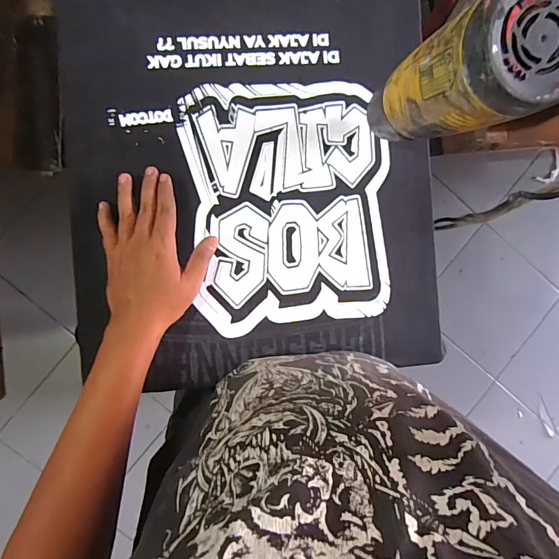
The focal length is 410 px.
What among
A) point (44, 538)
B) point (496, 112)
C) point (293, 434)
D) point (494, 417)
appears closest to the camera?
point (496, 112)

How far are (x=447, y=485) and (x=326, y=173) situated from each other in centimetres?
32.4

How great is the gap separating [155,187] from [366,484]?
331mm

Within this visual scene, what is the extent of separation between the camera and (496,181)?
135.7cm

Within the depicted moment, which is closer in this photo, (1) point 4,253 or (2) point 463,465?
(2) point 463,465

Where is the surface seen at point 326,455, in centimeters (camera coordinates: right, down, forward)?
(3.1, 11.4, 26.6)

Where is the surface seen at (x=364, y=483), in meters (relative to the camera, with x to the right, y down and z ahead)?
(0.052, 0.123, 0.248)

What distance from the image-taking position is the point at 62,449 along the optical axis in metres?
0.358

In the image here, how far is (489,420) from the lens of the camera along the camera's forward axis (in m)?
1.475

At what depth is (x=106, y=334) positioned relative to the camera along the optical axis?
39.6 centimetres

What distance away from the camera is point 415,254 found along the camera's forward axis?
46.3cm

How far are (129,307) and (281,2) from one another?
1.212 feet

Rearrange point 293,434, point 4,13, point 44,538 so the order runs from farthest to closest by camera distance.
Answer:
point 4,13, point 44,538, point 293,434

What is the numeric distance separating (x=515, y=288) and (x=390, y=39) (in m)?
1.285

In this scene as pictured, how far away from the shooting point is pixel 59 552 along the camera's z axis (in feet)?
1.039

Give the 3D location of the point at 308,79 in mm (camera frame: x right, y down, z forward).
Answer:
(33, -224, 449)

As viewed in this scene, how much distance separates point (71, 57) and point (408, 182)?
392 mm

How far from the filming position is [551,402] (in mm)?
1489

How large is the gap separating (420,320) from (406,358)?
0.154ft

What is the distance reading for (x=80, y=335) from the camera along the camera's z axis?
0.448 meters

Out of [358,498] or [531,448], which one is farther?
[531,448]

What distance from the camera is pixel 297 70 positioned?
1.469ft

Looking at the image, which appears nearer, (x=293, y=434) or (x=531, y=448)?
(x=293, y=434)
